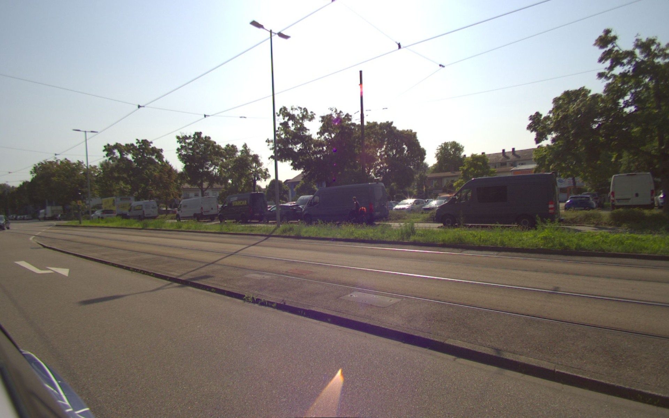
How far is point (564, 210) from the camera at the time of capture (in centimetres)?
1856

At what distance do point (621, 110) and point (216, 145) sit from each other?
34.7m

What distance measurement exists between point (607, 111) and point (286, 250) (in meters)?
16.6

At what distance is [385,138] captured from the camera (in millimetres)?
50771

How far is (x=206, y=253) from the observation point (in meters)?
10.6

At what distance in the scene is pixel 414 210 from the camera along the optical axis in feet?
99.1

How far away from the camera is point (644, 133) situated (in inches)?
706

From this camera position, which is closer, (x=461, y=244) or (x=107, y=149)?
(x=461, y=244)

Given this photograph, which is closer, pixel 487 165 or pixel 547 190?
pixel 547 190

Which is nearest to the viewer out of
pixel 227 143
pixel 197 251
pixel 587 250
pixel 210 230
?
pixel 587 250

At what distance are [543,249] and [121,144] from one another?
5824 centimetres

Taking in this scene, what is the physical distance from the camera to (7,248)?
47.0 ft

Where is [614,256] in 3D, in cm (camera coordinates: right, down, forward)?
(636, 105, 775)

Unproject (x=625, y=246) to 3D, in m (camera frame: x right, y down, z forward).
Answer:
(6.79, 0.85, 7.96)

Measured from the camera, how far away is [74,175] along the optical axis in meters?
75.7

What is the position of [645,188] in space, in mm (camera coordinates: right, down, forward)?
(18309, -1095, 20158)

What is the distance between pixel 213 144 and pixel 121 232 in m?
18.3

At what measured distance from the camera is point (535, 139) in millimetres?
20441

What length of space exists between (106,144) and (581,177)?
6346 centimetres

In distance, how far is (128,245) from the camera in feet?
45.6

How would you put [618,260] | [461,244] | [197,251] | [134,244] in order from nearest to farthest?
1. [618,260]
2. [461,244]
3. [197,251]
4. [134,244]

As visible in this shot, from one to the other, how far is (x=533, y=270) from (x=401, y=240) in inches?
199
